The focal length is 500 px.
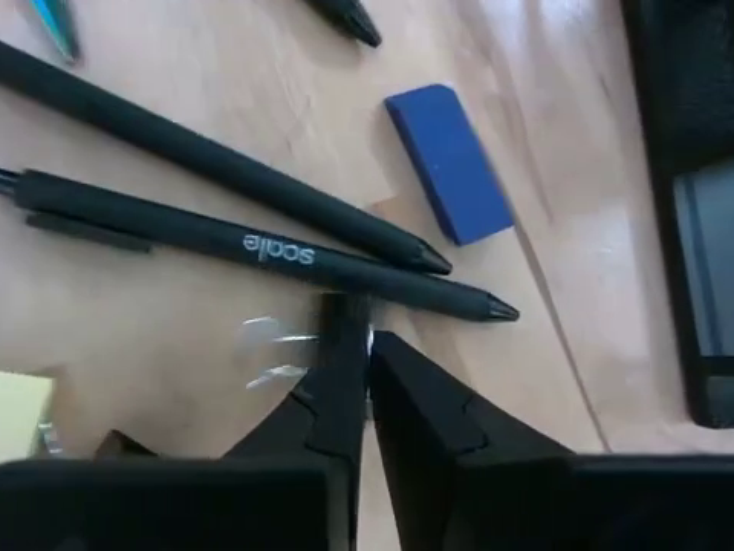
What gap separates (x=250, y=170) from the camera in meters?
0.128

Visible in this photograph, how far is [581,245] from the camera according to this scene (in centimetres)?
16.4

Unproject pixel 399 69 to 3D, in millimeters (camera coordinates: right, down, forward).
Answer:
(10, -63, 154)

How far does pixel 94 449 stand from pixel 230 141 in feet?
0.281

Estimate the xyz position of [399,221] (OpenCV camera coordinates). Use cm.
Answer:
(0.9, -1.6, 14.7)

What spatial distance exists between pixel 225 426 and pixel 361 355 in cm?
5.3

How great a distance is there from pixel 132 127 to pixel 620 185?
152mm

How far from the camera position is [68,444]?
0.368 ft

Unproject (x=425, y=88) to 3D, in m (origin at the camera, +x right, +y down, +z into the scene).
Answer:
(0.017, -0.057, 0.152)

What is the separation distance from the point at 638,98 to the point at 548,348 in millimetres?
96

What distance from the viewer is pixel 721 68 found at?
17.5 cm

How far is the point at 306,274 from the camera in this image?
0.130 meters

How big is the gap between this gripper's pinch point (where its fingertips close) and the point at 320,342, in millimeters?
27

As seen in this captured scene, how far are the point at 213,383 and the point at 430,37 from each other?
123 mm

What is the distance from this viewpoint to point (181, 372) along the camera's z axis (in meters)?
0.122

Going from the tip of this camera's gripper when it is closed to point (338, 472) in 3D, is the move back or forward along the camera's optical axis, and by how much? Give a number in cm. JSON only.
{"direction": "back", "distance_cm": 7.3}

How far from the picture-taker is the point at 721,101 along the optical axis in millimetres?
175

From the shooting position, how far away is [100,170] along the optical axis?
4.85 inches

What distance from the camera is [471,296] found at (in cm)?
14.2

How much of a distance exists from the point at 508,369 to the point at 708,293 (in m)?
0.075

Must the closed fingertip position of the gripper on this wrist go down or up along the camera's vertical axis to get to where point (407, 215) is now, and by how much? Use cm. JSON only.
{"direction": "up", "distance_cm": 3.6}

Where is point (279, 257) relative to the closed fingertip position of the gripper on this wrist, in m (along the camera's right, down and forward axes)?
(-0.025, -0.023, 0.017)

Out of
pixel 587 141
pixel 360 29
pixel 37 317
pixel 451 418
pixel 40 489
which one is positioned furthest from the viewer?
pixel 587 141

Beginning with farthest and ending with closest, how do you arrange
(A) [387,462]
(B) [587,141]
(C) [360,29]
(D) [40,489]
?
1. (B) [587,141]
2. (C) [360,29]
3. (A) [387,462]
4. (D) [40,489]

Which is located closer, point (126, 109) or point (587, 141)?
point (126, 109)

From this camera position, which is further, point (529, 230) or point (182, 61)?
point (529, 230)

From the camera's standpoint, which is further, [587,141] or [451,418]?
[587,141]
